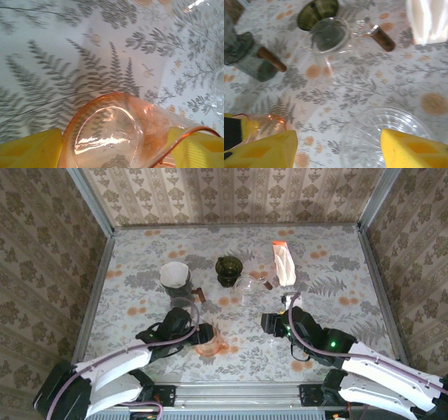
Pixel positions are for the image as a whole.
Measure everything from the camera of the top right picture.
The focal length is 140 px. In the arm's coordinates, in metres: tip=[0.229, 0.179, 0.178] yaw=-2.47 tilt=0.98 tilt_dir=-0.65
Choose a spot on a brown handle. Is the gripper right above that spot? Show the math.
Brown handle: at (272, 59)
Where the gripper would land: (372, 148)
Gap right in the image ≈ -0.196 m
Gap up in the image ≈ 0.194 m
Image right, in the arm's axes = (cos(yaw), sin(yaw)) = (cos(-2.47), sin(-2.47)) = (-0.783, -0.622)
Image up, in the arm's axes = (-sin(yaw), cos(yaw)) = (0.622, -0.783)
Move = gap right × image right + gap up × image up = -0.196 × (-0.783, -0.622) + 0.194 × (0.622, -0.783) = (0.274, -0.030) m
Target = tip + move = (0.229, 0.179) + (0.274, -0.030) = (0.503, 0.149) m
Length of the move = √(0.274² + (-0.030)²) = 0.276 m
Lined up (within 0.02 m)? 0.276 ≥ 0.02, so no
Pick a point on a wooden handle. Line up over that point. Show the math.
Wooden handle: at (383, 38)
Where the gripper would land: (372, 148)
Gap right in the image ≈ 0.051 m
Gap up in the image ≈ 0.167 m
Image right, in the arm's axes = (cos(yaw), sin(yaw)) = (cos(-2.47), sin(-2.47)) = (-0.783, -0.622)
Image up, in the arm's axes = (-sin(yaw), cos(yaw)) = (0.622, -0.783)
Move = gap right × image right + gap up × image up = 0.051 × (-0.783, -0.622) + 0.167 × (0.622, -0.783) = (0.064, -0.162) m
Target = tip + move = (0.229, 0.179) + (0.064, -0.162) = (0.293, 0.017) m
Length of the move = √(0.064² + (-0.162)²) = 0.174 m
Lined up before moving (within 0.02 m)? 0.174 ≥ 0.02, so no
